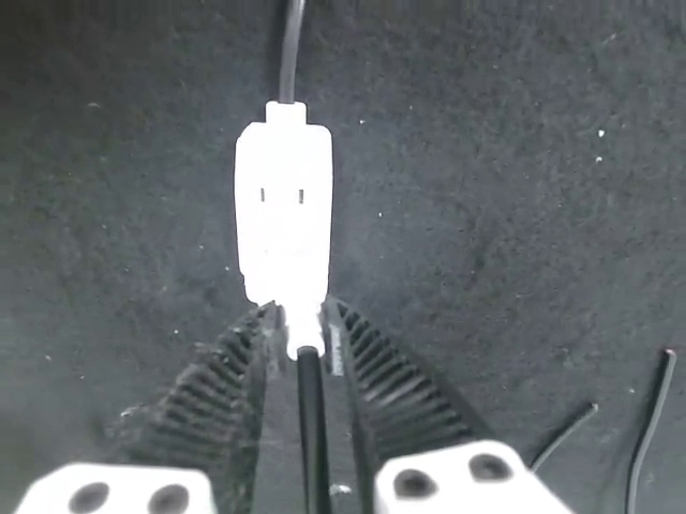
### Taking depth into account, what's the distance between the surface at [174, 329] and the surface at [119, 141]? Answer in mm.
About 74 mm.

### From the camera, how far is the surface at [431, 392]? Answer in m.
About 0.093 m.

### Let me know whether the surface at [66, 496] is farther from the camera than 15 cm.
No.

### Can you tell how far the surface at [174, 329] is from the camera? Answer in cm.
About 19.0 cm.

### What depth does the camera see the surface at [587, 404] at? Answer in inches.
About 8.5 in.

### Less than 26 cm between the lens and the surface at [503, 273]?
Yes.

